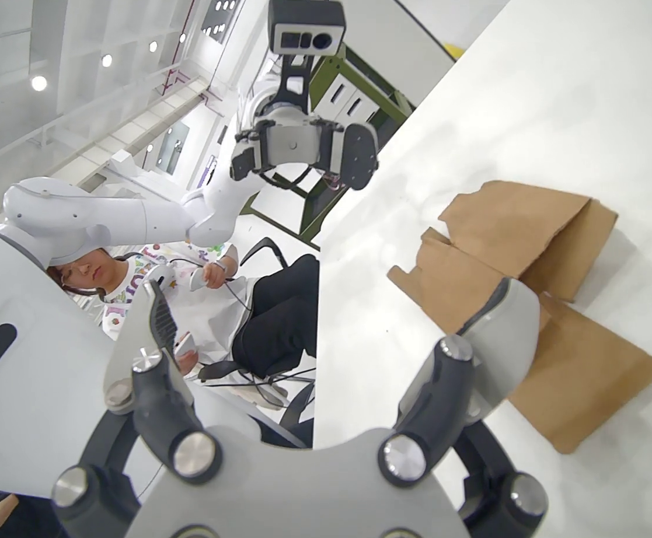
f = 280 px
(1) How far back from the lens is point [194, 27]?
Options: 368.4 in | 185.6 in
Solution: 185.6 in
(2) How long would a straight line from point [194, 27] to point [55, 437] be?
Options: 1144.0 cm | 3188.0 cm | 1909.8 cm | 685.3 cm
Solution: 685.3 cm
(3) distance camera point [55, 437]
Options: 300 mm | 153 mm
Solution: 300 mm
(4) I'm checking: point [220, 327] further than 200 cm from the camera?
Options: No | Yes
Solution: No
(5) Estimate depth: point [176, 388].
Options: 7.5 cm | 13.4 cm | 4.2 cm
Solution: 7.5 cm
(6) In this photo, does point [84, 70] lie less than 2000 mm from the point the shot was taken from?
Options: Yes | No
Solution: No
